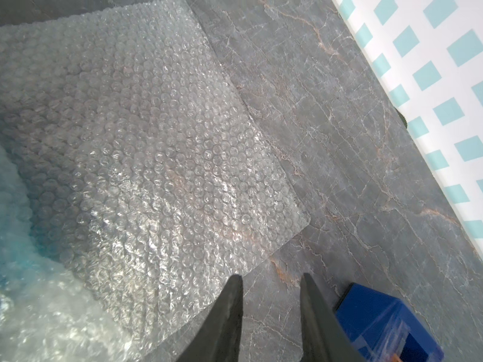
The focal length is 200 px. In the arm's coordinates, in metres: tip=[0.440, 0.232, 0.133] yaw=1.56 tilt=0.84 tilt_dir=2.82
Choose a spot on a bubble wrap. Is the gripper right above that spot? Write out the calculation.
Bubble wrap: pixel (149, 134)
Spot straight below the gripper: (235, 267)
Gap right in the image: about -0.095 m
Gap up in the image: about 0.120 m
Image right, in the arm's axes = (cos(yaw), sin(yaw)) = (cos(1.56), sin(1.56)) = (0.011, 1.000)
Image up, in the arm's axes = (-sin(yaw), cos(yaw)) = (-1.000, 0.011)
Move = gap right * image right + gap up * image up = -0.095 * (0.011, 1.000) + 0.120 * (-1.000, 0.011) = (-0.121, -0.094) m
New position = tip + move = (0.440, 0.232) + (-0.121, -0.094) = (0.319, 0.138) m
Distance to move = sqrt((-0.121)^2 + (-0.094)^2) = 0.153 m
Lined up (within 0.02 m)? 0.153 >= 0.02, so no
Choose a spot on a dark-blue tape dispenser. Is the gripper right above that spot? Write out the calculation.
Dark-blue tape dispenser: pixel (385, 322)
Spot straight below the gripper: (235, 267)
Gap right in the image: about 0.119 m
Gap up in the image: about -0.037 m
Image right, in the arm's axes = (cos(yaw), sin(yaw)) = (cos(1.56), sin(1.56)) = (0.011, 1.000)
Image up, in the arm's axes = (-sin(yaw), cos(yaw)) = (-1.000, 0.011)
Move = gap right * image right + gap up * image up = 0.119 * (0.011, 1.000) + (-0.037) * (-1.000, 0.011) = (0.038, 0.119) m
New position = tip + move = (0.440, 0.232) + (0.038, 0.119) = (0.478, 0.351) m
Distance to move = sqrt(0.038^2 + 0.119^2) = 0.125 m
Lined up (within 0.02 m)? 0.125 >= 0.02, so no
